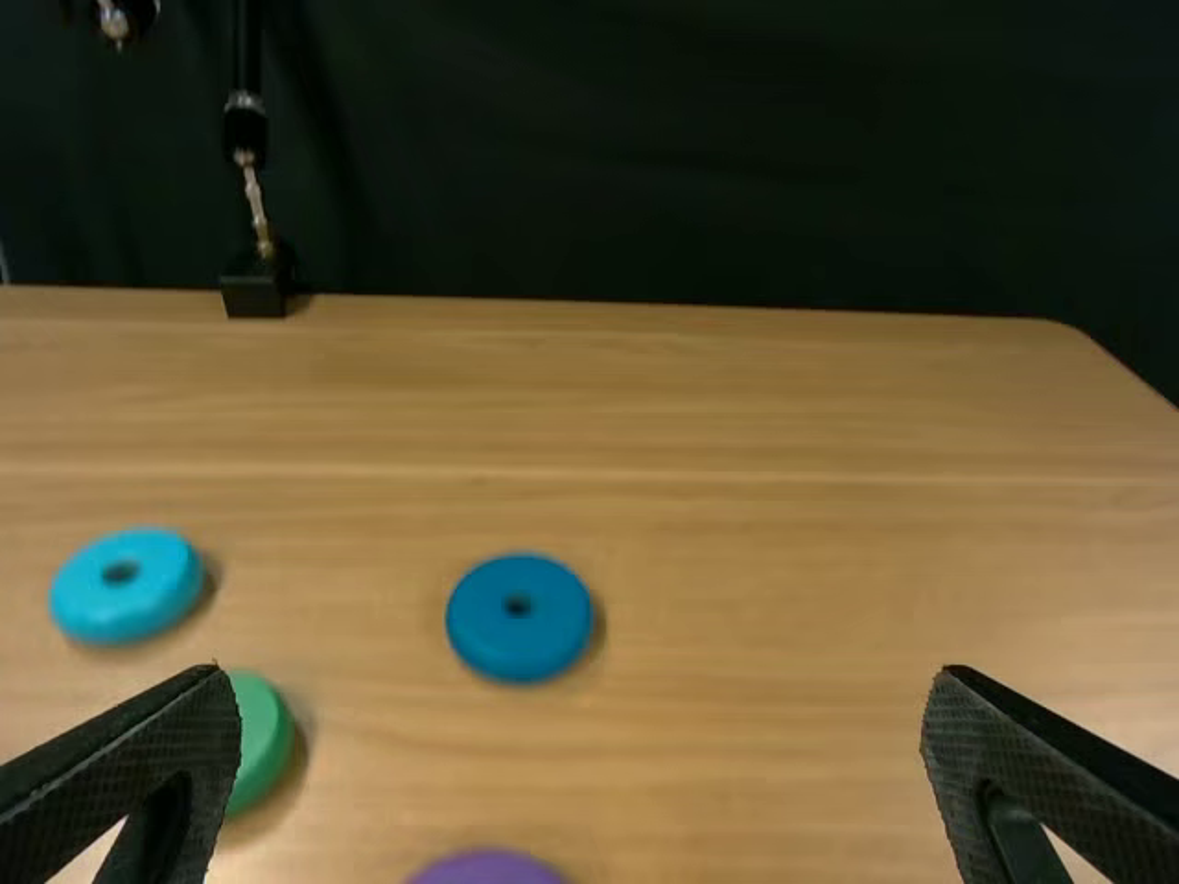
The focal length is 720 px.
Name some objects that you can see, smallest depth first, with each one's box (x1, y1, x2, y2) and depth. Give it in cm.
blue disc: [446, 554, 595, 683]; 31.9 cm
blue disc: [50, 529, 203, 645]; 32.3 cm

